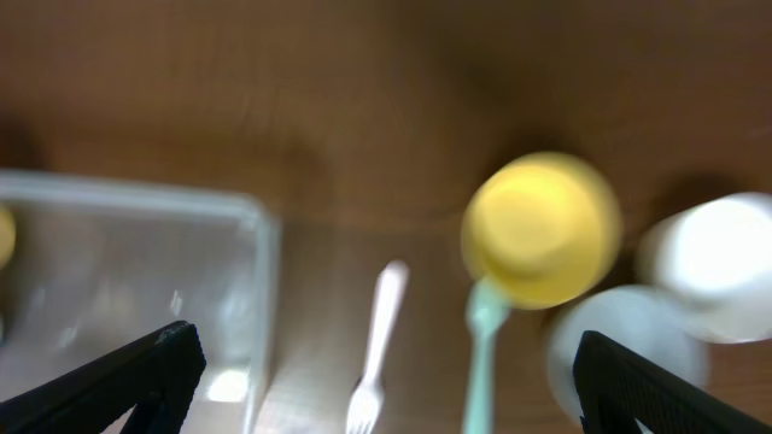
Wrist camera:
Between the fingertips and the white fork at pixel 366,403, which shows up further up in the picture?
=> The fingertips.
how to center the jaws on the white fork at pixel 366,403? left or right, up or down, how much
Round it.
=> 2 cm left; 23 cm down.
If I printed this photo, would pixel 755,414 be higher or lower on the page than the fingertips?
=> Lower.
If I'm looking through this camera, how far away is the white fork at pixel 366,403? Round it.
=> 35 cm.
